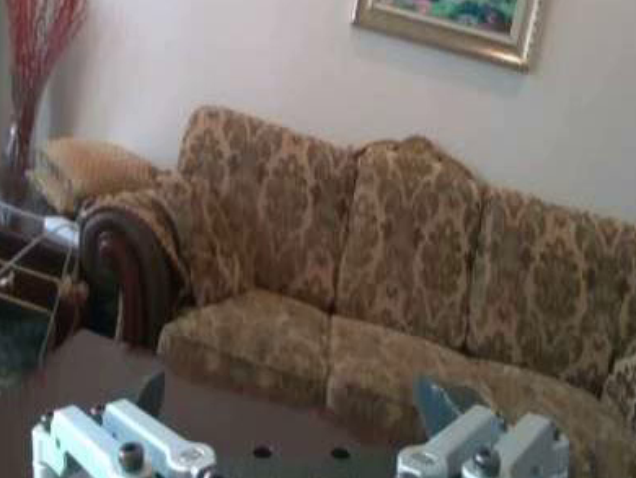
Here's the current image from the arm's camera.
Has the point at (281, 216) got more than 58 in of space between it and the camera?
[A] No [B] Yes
B

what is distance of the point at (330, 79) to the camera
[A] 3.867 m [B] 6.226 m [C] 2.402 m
C

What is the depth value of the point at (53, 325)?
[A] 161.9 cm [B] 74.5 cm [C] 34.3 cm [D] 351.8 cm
A

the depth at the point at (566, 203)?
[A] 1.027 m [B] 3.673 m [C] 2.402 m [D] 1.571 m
C

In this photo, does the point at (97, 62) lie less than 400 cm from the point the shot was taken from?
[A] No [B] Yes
B

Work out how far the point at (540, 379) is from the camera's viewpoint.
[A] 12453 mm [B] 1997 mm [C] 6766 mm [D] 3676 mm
B

